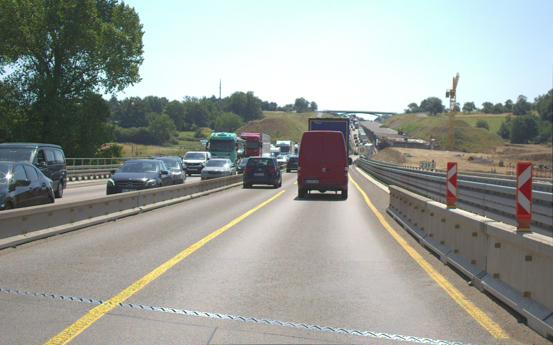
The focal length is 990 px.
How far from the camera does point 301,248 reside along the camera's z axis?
16.9 metres

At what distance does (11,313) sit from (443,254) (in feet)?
27.1

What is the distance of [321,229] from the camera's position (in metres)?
21.6

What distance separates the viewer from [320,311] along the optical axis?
9923mm

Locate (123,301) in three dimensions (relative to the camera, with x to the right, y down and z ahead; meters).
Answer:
(-1.59, 1.38, 10.35)

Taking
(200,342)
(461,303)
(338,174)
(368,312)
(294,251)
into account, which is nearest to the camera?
(200,342)

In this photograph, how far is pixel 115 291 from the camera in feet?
36.8

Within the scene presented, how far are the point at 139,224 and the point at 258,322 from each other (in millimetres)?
13392

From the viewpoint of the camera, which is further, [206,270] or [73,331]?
[206,270]

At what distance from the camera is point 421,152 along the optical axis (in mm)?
33846

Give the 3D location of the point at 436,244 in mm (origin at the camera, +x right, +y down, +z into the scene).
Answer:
(2732, 1265, 16657)

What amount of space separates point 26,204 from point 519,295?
37.1 ft

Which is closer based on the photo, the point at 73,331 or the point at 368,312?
the point at 73,331

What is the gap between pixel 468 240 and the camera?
13.8 metres

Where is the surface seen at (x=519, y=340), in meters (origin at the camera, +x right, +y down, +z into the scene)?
(2.11, 1.47, 8.51)

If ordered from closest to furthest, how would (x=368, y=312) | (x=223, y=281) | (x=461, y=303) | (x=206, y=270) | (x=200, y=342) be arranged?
(x=200, y=342)
(x=368, y=312)
(x=461, y=303)
(x=223, y=281)
(x=206, y=270)

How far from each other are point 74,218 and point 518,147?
37.3ft

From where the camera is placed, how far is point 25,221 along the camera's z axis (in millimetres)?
16280

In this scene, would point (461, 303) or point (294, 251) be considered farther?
point (294, 251)

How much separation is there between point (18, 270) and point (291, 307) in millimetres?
4542

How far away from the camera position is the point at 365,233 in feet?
68.1

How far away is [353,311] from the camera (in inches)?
389

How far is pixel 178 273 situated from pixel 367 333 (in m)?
4.90
